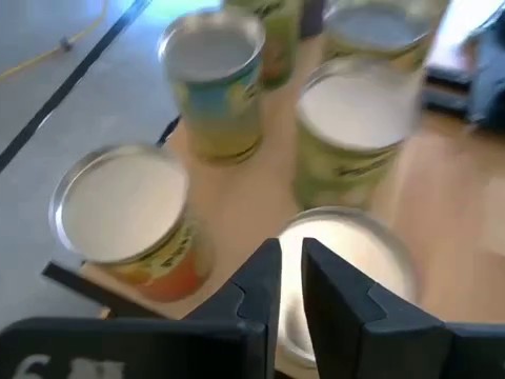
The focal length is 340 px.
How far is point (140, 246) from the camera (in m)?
0.159
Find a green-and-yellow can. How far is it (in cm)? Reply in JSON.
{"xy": [213, 41], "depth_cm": 22.7}
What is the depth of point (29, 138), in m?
1.582
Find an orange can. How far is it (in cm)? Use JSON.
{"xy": [123, 222], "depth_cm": 16.6}
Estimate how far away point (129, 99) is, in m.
1.677
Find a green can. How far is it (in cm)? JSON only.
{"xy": [357, 103], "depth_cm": 19.5}
